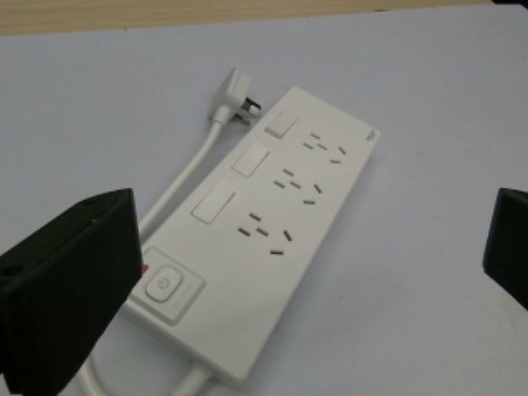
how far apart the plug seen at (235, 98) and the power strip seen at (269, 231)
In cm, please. 11cm
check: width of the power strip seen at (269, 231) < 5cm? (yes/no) No
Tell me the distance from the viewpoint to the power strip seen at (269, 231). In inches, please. 9in
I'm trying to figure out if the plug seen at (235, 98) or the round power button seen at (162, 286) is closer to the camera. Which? The round power button
